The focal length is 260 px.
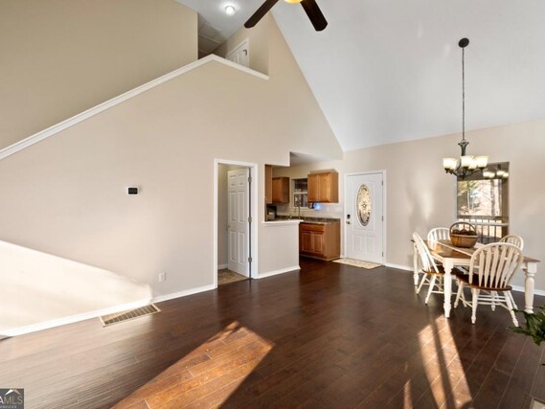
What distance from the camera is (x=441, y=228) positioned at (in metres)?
4.86

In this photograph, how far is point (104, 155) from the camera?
132 inches

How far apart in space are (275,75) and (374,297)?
457cm

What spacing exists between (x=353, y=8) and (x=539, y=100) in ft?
10.4

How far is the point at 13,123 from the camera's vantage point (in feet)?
12.1

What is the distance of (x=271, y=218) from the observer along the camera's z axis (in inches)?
229

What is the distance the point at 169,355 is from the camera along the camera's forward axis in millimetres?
2471

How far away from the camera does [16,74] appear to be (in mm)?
3680

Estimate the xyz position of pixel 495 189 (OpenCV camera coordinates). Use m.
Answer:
(4.01, -0.27, 4.66)

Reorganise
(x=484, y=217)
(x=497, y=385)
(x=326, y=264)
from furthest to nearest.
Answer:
(x=326, y=264) > (x=484, y=217) > (x=497, y=385)

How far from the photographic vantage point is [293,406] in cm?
186

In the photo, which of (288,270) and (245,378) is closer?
(245,378)

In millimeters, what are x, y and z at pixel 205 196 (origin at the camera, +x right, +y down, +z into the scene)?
(-1120, -127, 4262)

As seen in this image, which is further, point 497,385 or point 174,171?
point 174,171

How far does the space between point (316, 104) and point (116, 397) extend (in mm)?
6112

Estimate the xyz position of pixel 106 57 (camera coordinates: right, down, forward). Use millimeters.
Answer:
(-2846, -2514, 4364)

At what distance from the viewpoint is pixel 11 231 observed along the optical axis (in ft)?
9.24

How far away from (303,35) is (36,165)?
483cm

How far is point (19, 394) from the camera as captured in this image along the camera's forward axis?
1934 mm

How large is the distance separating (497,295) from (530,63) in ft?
11.1

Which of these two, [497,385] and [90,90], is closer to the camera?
[497,385]

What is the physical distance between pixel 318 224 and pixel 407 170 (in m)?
2.35

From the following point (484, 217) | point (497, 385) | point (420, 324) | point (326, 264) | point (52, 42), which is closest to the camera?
point (497, 385)
